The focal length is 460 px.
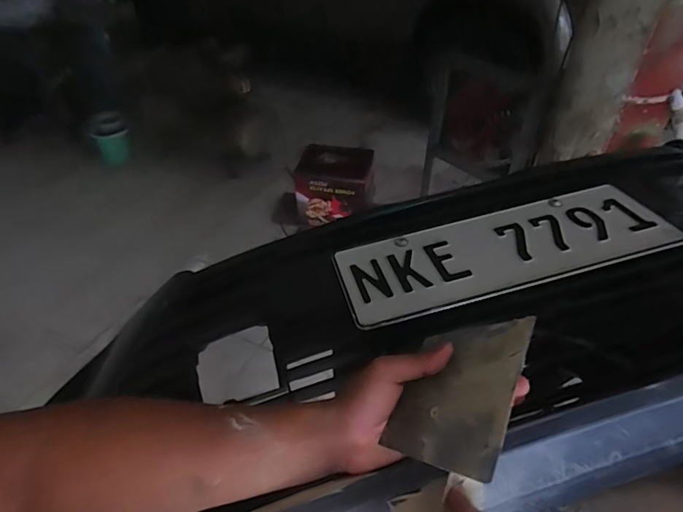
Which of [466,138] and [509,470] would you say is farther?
[466,138]

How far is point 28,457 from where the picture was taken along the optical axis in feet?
1.026

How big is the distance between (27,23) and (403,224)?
8.347 ft

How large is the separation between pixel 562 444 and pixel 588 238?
25.6 centimetres

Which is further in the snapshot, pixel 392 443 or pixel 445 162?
pixel 445 162

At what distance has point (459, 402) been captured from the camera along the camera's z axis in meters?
0.344

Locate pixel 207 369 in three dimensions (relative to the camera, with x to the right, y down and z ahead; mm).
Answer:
(-171, 144, 587)

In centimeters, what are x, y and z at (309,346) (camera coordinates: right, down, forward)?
(-3.5, 10.0, 50.7)

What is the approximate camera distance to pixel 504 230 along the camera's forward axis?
0.561 m

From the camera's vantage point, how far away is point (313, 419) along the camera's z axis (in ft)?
1.213

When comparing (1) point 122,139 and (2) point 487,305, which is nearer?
(2) point 487,305

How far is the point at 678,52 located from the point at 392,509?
1.547 metres

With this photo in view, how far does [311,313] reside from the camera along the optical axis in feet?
1.688

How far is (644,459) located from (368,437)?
0.236 m

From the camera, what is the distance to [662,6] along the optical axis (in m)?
1.274

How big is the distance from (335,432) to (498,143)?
1875 millimetres

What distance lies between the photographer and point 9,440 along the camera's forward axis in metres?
0.311

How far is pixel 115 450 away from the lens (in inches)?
13.04

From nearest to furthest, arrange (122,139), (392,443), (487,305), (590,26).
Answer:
1. (392,443)
2. (487,305)
3. (590,26)
4. (122,139)

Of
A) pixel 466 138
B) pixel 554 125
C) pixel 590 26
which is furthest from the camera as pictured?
pixel 466 138

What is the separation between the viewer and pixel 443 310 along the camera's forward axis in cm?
48.3

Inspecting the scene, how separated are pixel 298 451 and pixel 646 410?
28.5 centimetres

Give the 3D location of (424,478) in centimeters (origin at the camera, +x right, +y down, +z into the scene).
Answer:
(6.5, 17.4, 36.2)
